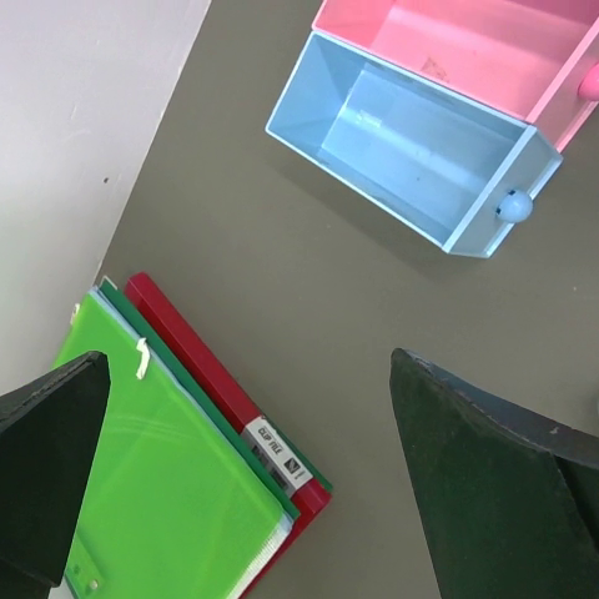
so is the small white label left of the tool tip or what -> no
How far ahead of the fingertips is the small white label, measured along the gripper's pointing direction (centimetres)? -> ~7.3 cm
